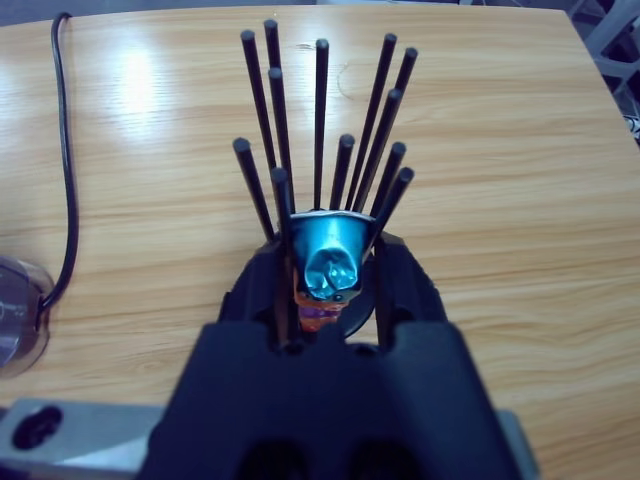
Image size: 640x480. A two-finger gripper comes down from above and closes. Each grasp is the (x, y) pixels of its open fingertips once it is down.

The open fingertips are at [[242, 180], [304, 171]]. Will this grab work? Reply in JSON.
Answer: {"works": false, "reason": "misses"}

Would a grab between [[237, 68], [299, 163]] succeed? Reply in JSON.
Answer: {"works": true}

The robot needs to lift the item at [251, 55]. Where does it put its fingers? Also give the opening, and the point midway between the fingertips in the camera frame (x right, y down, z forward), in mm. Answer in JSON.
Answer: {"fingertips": [[229, 116], [293, 114]], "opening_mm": 26, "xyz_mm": [-28, -58, 123]}

